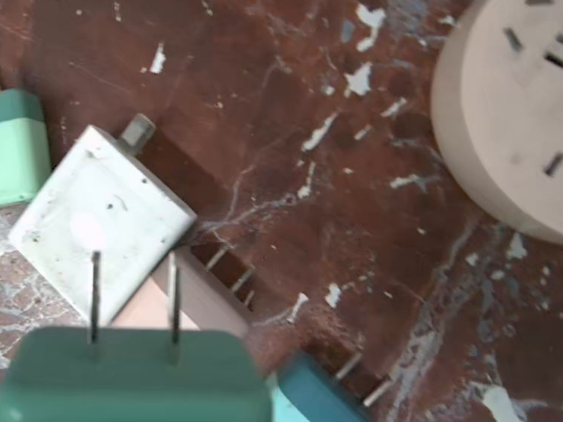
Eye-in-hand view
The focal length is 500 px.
Operator: Please tell me the depth of the point at <235, 382> as seen from the camera.
Robot: Around 7.7 cm.
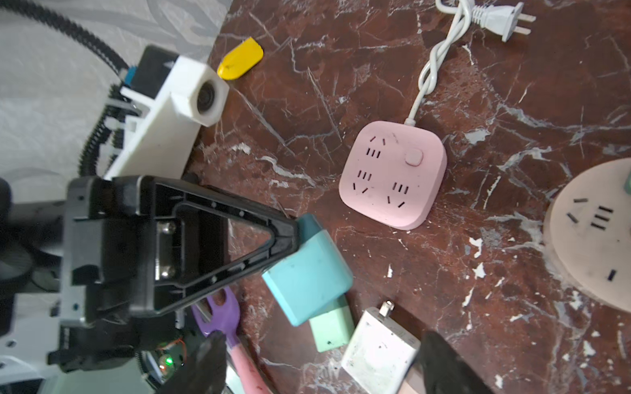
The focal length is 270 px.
Operator: Please tell me the depth of the point at <263, 113> as seen from the camera.
Robot: Around 45.3 cm.
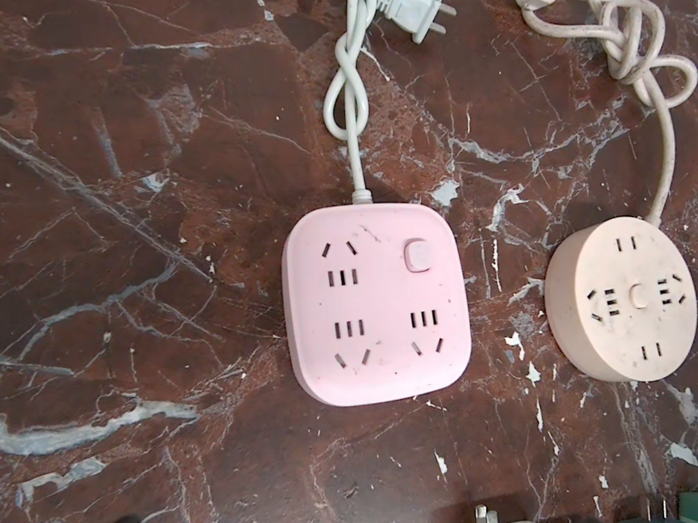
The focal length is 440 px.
Operator: Please tell me the depth of the point at <369, 69> as seen from the camera.
Robot: Around 29.7 cm.
